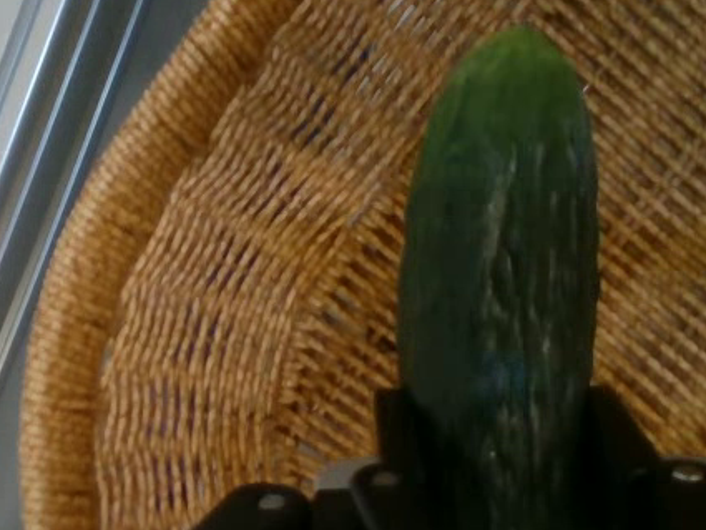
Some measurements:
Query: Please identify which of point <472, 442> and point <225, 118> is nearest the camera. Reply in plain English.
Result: Of point <472, 442> and point <225, 118>, the shallower in depth is point <472, 442>.
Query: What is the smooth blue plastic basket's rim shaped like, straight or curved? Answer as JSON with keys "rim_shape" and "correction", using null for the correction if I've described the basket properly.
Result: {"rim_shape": "curved", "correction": "The basket is not smooth blue plastic; it is woven and golden-brown."}
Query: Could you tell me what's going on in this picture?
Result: A dark green cucumber is positioned between the black fingers of a gripper at the bottom of the view. Behind it is a golden-brown woven basket with a thick, curved rim. Shiny metallic strips run along a grey surface in the upper left corner.
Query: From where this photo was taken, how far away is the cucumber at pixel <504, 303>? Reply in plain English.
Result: The camera depth at the cucumber at pixel <504, 303> is 16.0 cm.
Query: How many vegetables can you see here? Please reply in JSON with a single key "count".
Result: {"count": 1}
